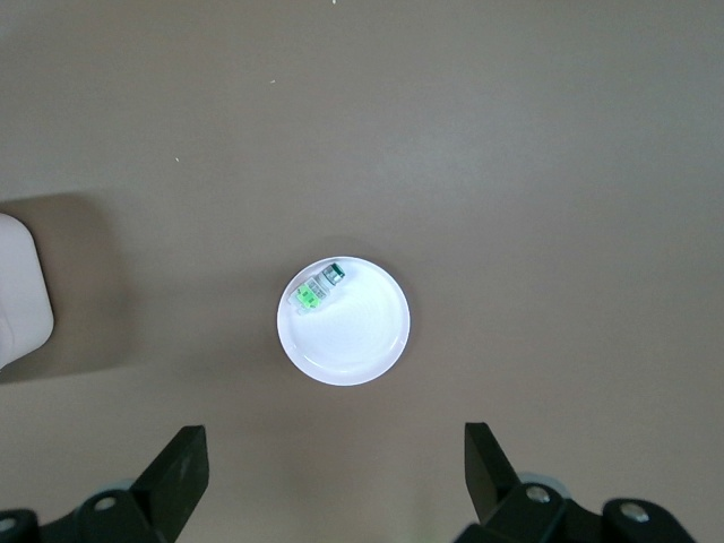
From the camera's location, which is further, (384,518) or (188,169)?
(384,518)

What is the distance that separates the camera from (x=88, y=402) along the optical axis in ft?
2.13

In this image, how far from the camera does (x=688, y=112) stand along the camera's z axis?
58.0cm

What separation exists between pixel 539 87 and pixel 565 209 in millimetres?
167

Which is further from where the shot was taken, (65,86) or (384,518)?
(384,518)

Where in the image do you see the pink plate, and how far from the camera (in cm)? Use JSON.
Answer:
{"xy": [362, 341], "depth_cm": 62.8}

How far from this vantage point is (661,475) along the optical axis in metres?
0.66

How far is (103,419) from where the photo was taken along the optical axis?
0.65m

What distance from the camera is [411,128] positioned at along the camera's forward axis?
1.925 ft

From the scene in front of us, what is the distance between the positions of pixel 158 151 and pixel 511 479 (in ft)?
2.03

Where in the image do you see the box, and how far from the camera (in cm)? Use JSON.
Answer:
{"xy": [18, 294], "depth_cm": 55.5}

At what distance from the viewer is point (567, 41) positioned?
1.864 ft

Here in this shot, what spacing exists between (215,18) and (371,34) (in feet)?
0.68

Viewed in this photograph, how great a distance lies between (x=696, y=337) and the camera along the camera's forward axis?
62.5 cm

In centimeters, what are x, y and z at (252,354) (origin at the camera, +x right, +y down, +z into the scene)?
(-16.2, 11.8, 63.6)

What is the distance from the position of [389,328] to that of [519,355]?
19.3 centimetres

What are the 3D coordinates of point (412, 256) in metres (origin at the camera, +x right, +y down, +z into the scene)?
(0.067, -0.024, 0.612)

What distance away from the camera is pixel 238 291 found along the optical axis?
622 millimetres

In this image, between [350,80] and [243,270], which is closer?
[350,80]
